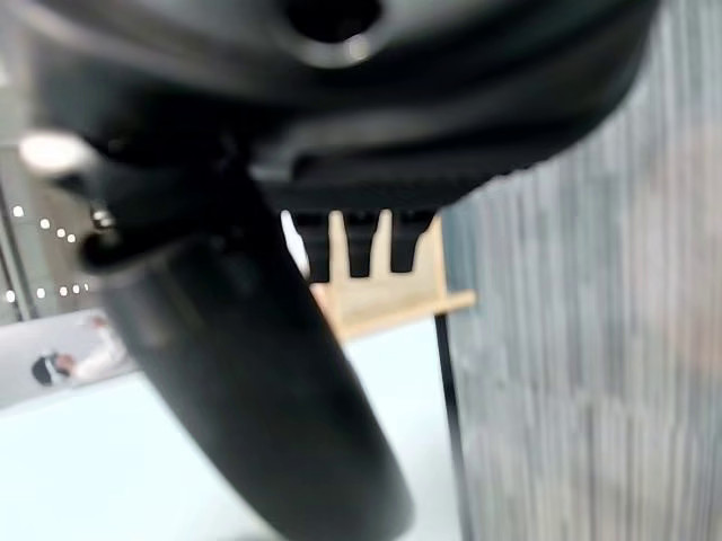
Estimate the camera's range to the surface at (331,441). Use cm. About 6.7 centimeters.
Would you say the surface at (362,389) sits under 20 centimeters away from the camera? Yes.
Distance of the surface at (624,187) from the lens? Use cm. About 66.1 centimeters.
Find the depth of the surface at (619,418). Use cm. About 75.0 centimeters.
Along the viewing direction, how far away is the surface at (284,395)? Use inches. About 2.4 inches.
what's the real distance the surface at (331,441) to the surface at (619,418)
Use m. About 0.935 meters.
